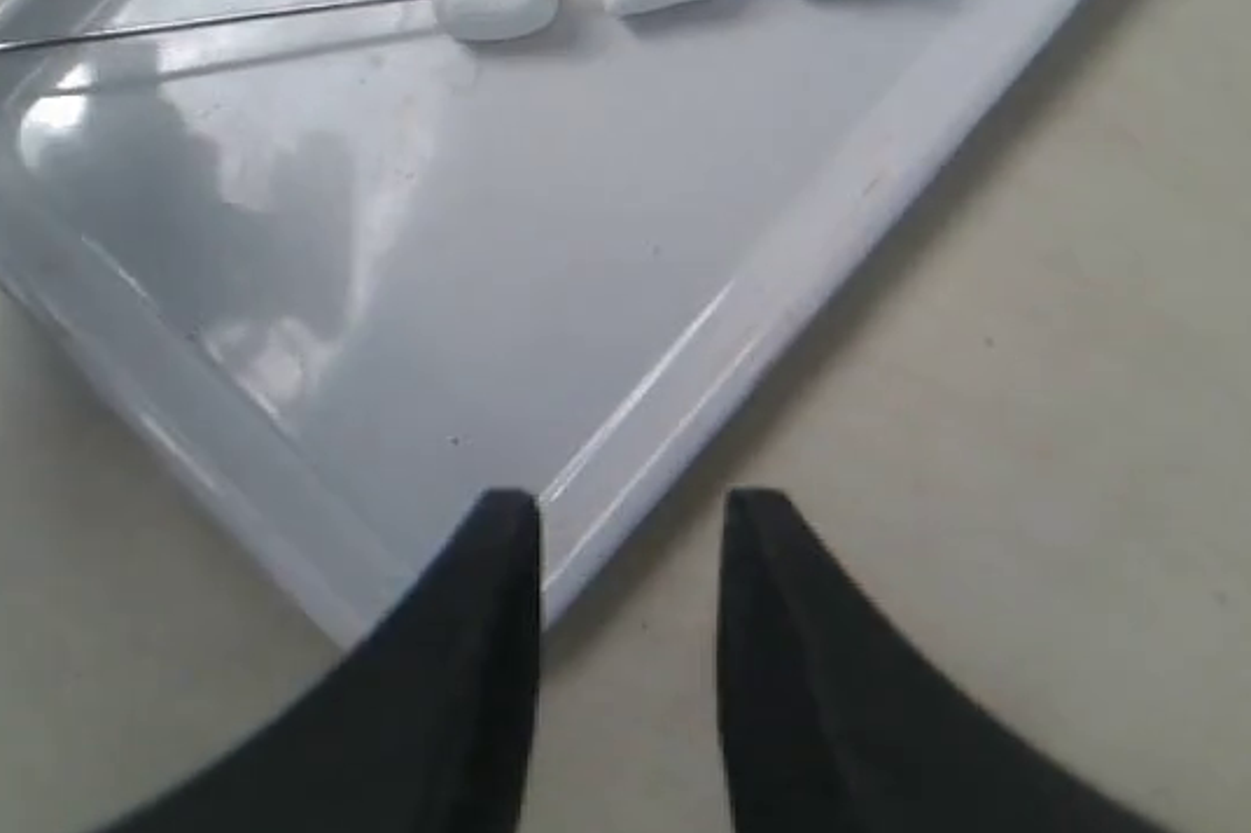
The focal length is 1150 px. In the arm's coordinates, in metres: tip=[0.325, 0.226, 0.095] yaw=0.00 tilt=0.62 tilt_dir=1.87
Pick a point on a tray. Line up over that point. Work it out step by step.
Tray: pixel (379, 269)
Spot straight below the gripper: (737, 558)
Error right in the picture ≈ -0.078 m
Error up in the picture ≈ 0.060 m
Picture right, in the arm's axes = (cos(yaw), sin(yaw)) = (cos(0.00), sin(0.00)) = (1.000, 0.000)
Picture up, in the arm's axes = (-sin(yaw), cos(yaw)) = (0.000, 1.000)
Move = error right × picture right + error up × picture up = -0.078 × (1.000, 0.000) + 0.060 × (0.000, 1.000) = (-0.078, 0.060) m
Goal = tip + move = (0.325, 0.226) + (-0.078, 0.060) = (0.247, 0.286) m
Distance to move = √((-0.078)² + 0.060²) = 0.098 m
Lined up to begin with (within 0.02 m)? 0.098 ≥ 0.02, so no
